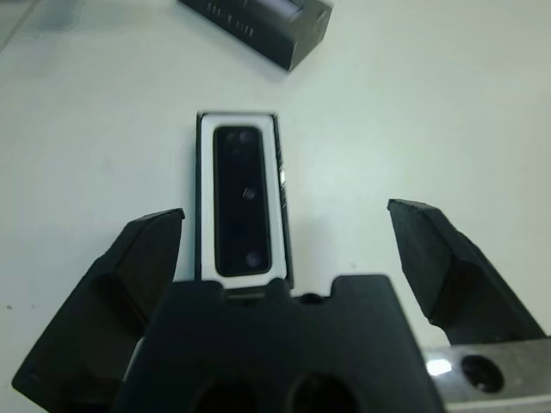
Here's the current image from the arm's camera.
the point at (x=85, y=211) depth (from camera) (m): 0.14
depth of the point at (x=294, y=162) (m): 0.17
the point at (x=259, y=86) z distance from camera (m): 0.19
